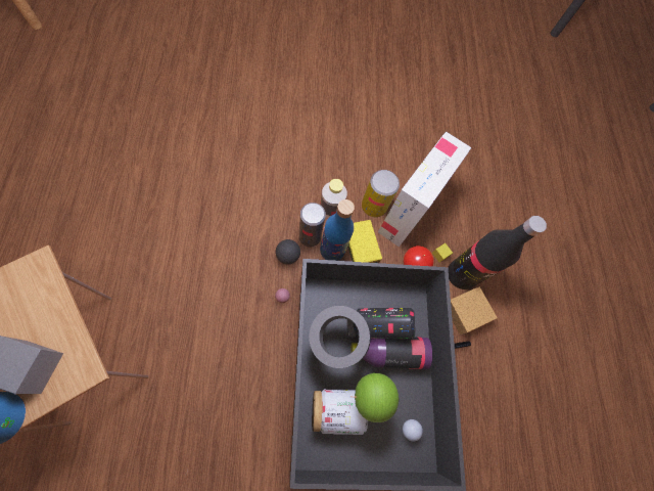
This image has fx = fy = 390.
point-to-point distance the spot at pixel x=641, y=89–the box at x=471, y=311: 97.3 cm
distance between the can at x=380, y=192 and the bottle at x=337, y=232: 15.7 cm
the bottle at x=337, y=232 camera distance: 76.3 cm
the spot at pixel x=307, y=463 range from camera: 75.5 cm
the spot at pixel x=408, y=206 camera distance: 77.4 cm
measured depth of the box at x=471, y=311: 85.4 cm
